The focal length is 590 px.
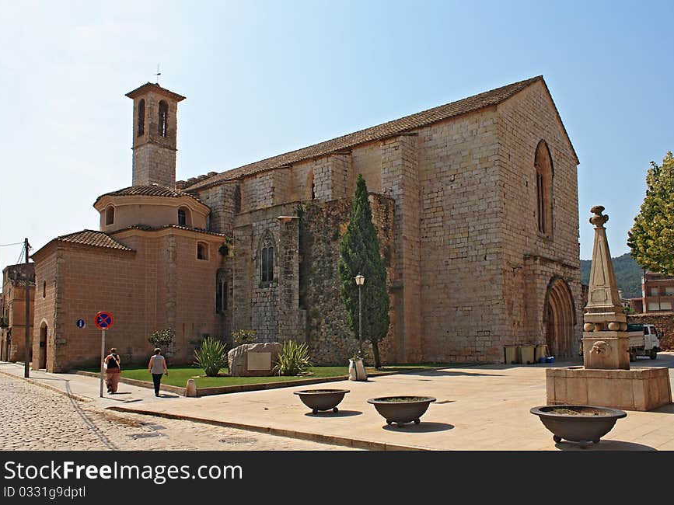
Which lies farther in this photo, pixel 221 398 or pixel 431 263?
pixel 431 263

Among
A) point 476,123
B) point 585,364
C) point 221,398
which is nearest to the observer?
point 585,364

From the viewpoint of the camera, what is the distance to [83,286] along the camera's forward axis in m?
28.5

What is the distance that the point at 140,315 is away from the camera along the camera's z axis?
3046cm

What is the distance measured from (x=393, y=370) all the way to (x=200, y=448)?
47.6 ft

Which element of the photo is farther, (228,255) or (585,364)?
(228,255)

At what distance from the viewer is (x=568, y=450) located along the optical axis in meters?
7.30

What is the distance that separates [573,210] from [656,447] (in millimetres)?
27295

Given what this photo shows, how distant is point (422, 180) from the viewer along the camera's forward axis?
28.5 m

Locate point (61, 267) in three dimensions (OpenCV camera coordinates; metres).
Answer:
(-12.99, 0.71, 27.68)

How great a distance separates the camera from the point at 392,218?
27592 millimetres

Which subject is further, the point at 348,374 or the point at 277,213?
the point at 277,213

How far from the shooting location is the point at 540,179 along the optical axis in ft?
100

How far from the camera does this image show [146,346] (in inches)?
1192

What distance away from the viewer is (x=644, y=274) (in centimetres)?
7216

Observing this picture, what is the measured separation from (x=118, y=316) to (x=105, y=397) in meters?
13.5

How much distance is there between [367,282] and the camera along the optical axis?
2408 centimetres

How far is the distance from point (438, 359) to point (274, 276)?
8647mm

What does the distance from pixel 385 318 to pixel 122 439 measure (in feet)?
51.4

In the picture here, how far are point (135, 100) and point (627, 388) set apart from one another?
42.5m

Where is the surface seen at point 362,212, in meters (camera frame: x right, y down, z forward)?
(1.07, -1.67, 24.50)

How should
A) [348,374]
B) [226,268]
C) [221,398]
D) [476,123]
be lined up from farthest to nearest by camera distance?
[226,268], [476,123], [348,374], [221,398]

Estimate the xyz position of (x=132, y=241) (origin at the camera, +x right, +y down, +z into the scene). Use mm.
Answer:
(-10807, -596, 31007)
